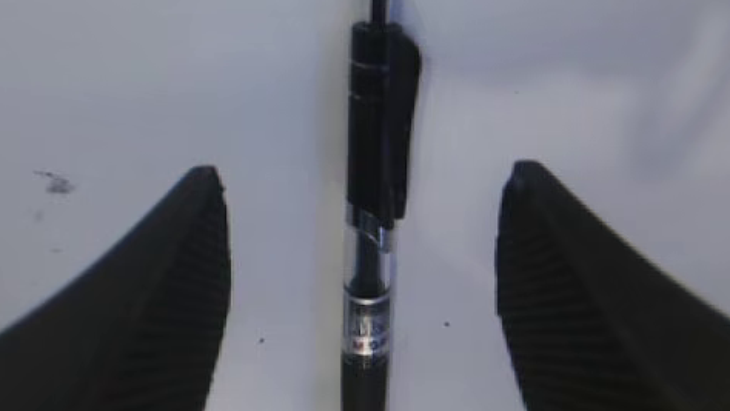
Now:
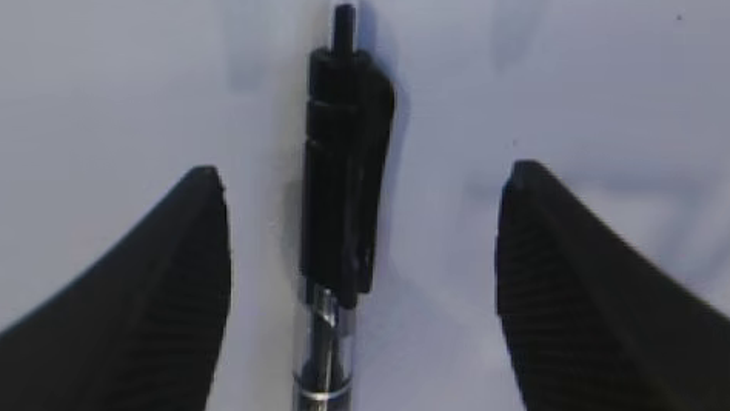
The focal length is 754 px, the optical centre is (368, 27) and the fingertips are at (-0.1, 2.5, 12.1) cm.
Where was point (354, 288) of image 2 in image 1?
[391, 215]
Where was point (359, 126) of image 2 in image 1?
[391, 83]
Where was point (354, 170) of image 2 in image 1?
[389, 118]
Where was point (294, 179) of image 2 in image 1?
[341, 125]
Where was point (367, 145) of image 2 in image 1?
[398, 97]
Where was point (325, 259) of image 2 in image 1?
[367, 190]
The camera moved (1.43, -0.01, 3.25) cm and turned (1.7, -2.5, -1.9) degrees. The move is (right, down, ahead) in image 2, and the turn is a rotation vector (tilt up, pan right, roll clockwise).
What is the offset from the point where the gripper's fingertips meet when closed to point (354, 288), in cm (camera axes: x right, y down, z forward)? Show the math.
Match in image 1: (391, 215)
Lens distortion: small
Corrected for the turn = (391, 215) rotated by (-1.7, 2.5, 1.9) degrees = (418, 241)
Shift in x = 418 - 354 = 64 px
Pixels from centre = 418 - 368 = 50 px
Depth = (focal length * move right - pixels from centre * move ahead) / shift = (754 * 1.43 - 50 * 3.25) / 64 = (1078.22 - 162.5) / 64 = 915.72 / 64 = 14.3 cm
Right of the camera = (x - centre x) * depth / focal length = (354 - 368) * 14.3 / 754 = -0.3 cm
Down from the camera = (y - centre y) * depth / focal length = (288 - 27) * 14.3 / 754 = 5.0 cm
From the fingertips = (right, down, depth) - fingertips = (-0.3, 5.0, 14.3) - (-0.1, 2.5, 12.1) = (-0.2, 2.5, 2.2) cm
Between the fingers? no
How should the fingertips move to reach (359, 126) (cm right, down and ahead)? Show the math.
Match in image 1: (391, 83)
Lens distortion: small
Corrected for the turn = (391, 83) rotated by (-1.7, 2.5, 1.9) degrees = (422, 107)
Shift in x = 422 - 359 = 63 px
Pixels from centre = 422 - 368 = 54 px
Depth = (focal length * move right - pixels from centre * move ahead) / shift = (754 * 1.43 - 54 * 3.25) / 63 = (1078.22 - 175.5) / 63 = 902.72 / 63 = 14.3 cm
Right of the camera = (x - centre x) * depth / focal length = (359 - 368) * 14.3 / 754 = -0.2 cm
Down from the camera = (y - centre y) * depth / focal length = (126 - 27) * 14.3 / 754 = 1.9 cm
From the fingertips = (right, down, depth) - fingertips = (-0.2, 1.9, 14.3) - (-0.1, 2.5, 12.1) = (-0.1, -0.6, 2.2) cm
Between the fingers? no
